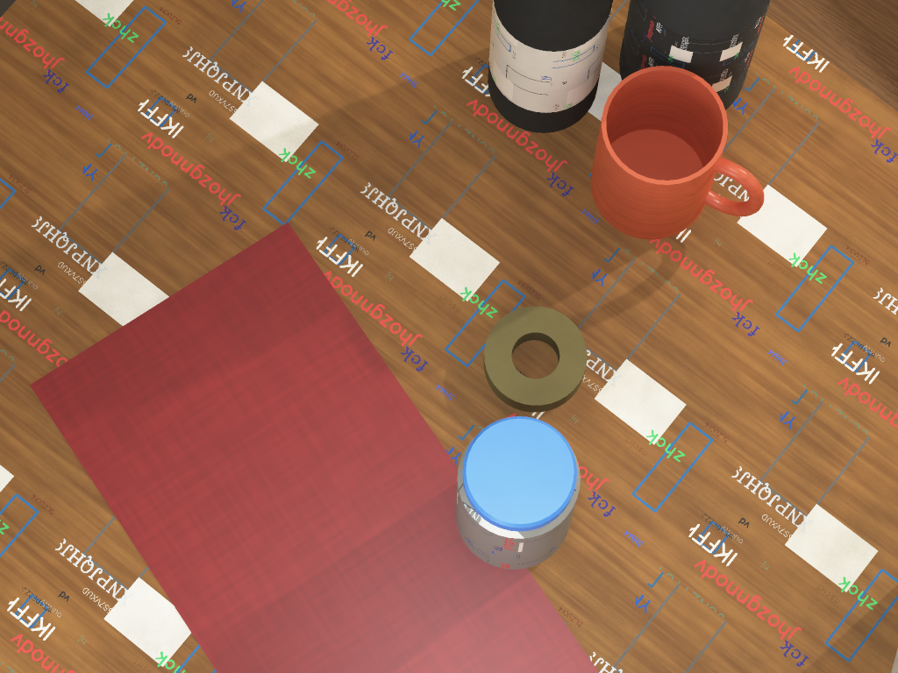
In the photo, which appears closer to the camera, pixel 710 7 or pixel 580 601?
pixel 710 7

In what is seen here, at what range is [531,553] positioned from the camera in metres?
1.685

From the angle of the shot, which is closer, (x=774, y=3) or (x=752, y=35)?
(x=752, y=35)

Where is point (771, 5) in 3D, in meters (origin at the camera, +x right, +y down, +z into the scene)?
(0.323, -0.332, 2.657)

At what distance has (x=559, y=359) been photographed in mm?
1766

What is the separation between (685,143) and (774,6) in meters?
0.881

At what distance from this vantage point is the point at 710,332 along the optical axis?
1.782m

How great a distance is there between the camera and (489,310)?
178.5cm

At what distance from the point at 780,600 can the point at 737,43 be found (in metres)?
0.364

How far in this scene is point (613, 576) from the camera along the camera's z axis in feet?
5.699

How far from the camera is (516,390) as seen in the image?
175.1 centimetres

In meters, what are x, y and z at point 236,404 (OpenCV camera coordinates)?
(-0.142, 0.045, 1.765)

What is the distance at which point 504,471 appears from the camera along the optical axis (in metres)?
1.623

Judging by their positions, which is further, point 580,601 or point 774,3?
point 774,3

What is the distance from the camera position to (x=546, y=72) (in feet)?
5.610

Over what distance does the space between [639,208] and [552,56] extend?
0.410ft

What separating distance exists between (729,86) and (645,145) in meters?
0.076
